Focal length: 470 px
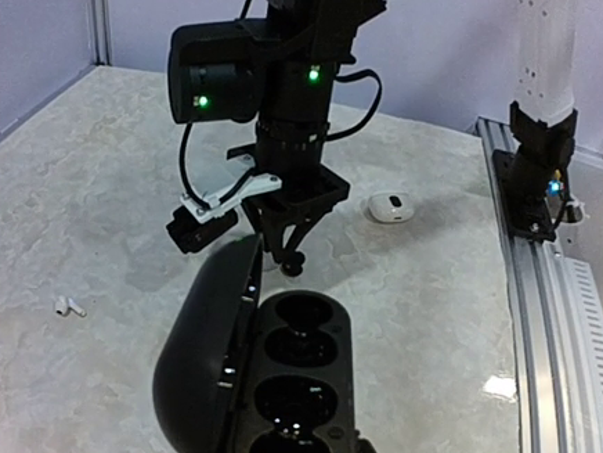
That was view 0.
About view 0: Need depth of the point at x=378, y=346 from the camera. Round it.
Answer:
Looks like 0.42 metres.
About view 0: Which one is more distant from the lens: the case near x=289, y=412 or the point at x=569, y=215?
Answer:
The point at x=569, y=215 is farther.
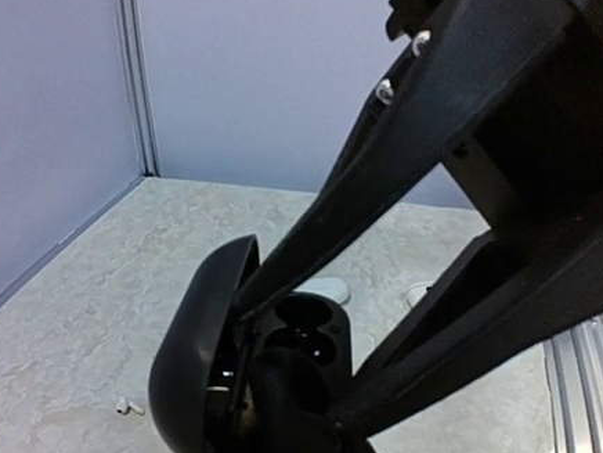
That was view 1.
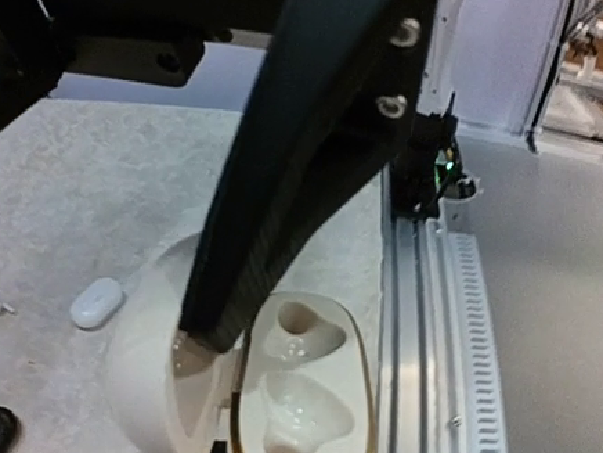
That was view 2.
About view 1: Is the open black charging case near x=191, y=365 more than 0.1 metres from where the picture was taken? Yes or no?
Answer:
no
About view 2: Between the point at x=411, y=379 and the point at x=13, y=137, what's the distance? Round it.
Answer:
About 0.76 metres apart.
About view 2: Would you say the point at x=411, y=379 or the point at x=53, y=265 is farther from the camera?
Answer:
The point at x=53, y=265 is farther.
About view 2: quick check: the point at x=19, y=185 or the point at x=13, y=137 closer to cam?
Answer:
The point at x=19, y=185 is nearer the lens.
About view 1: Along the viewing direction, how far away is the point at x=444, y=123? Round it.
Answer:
0.07 metres.
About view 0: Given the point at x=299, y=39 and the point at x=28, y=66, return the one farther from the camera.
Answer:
Looks like the point at x=28, y=66.
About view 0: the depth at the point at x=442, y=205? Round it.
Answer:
0.58 metres from the camera.
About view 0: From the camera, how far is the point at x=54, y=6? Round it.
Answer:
The camera is 0.67 metres from the point at x=54, y=6.
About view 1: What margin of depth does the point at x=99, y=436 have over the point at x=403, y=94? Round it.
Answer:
The point at x=99, y=436 is farther by 0.33 metres.
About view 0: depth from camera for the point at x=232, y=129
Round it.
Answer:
0.66 metres or so.
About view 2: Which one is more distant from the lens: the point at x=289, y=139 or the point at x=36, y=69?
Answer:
The more distant is the point at x=36, y=69.
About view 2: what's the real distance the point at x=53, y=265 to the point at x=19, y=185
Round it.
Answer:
roughly 0.21 metres
